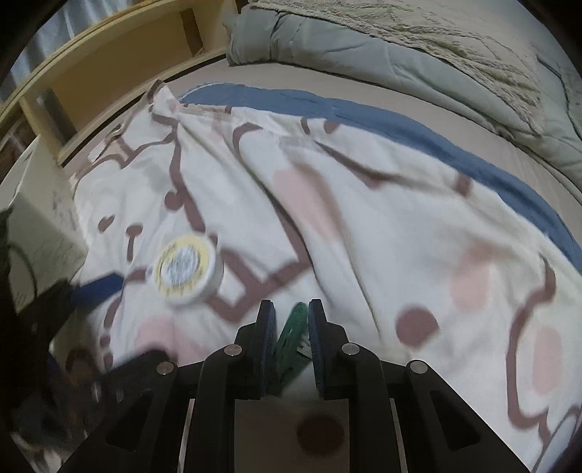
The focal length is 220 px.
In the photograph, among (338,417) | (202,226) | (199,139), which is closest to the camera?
(338,417)

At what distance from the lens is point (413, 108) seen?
25.6cm

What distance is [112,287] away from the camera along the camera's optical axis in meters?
0.134

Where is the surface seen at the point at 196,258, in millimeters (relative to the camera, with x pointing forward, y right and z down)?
(134, -61, 5)

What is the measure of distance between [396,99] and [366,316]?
1.148ft

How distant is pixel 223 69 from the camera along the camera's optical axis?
16.35 inches

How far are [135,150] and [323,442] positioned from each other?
368 millimetres

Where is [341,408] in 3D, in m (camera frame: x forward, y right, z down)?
(0.087, 0.024, 0.076)

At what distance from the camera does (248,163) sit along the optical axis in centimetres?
16.8

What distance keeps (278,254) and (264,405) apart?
86 millimetres

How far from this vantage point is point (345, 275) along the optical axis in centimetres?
11.8

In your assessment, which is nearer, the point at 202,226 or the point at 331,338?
the point at 331,338

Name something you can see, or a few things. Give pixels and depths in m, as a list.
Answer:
- green clothespin [291, 329]: 0.110 m

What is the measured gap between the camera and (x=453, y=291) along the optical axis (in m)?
0.098

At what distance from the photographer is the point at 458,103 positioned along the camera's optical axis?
0.795ft

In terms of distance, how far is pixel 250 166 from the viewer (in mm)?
167

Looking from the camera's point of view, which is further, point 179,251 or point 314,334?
point 179,251

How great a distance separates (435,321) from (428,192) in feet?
0.250
